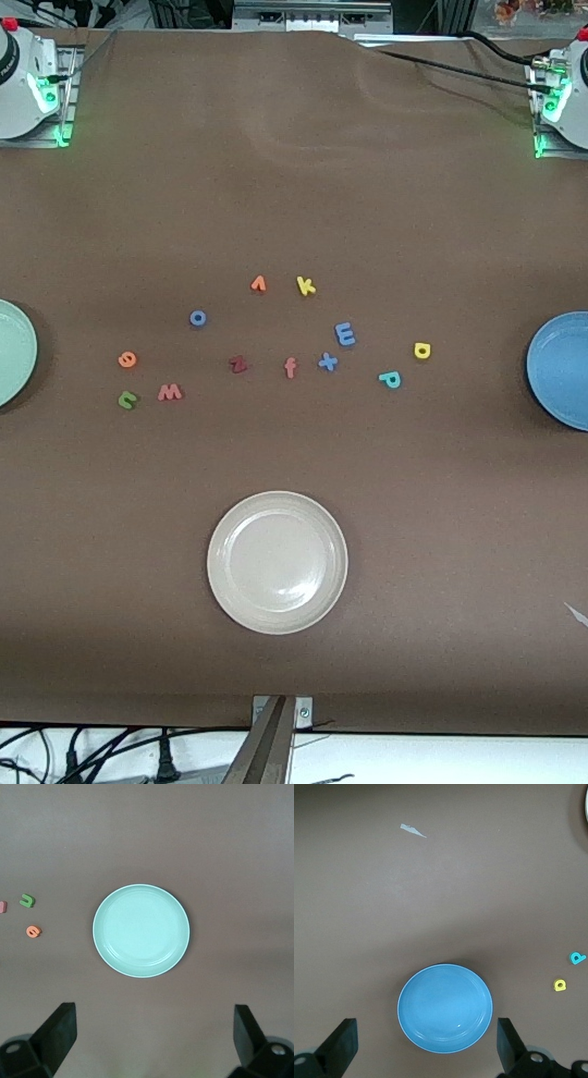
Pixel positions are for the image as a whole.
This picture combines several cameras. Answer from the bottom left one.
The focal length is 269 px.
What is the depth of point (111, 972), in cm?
59.4
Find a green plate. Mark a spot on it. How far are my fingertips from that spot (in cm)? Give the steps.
Where the fingertips would meet: at (157, 1010), depth ≈ 16.4 cm
Green plate: at (140, 930), depth ≈ 57.0 cm
Forward = object depth - fingertip depth = 57.0 - 16.4 = 40.6 cm
Right of the fingertips ≈ -6.1 cm
Down from the fingertips ≈ -2.2 cm
Distance = √(forward² + right² + down²) = √(40.6² + (-6.1)² + (-2.2)²) = 41.1 cm
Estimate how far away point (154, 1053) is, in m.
0.632
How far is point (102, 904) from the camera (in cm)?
53.6
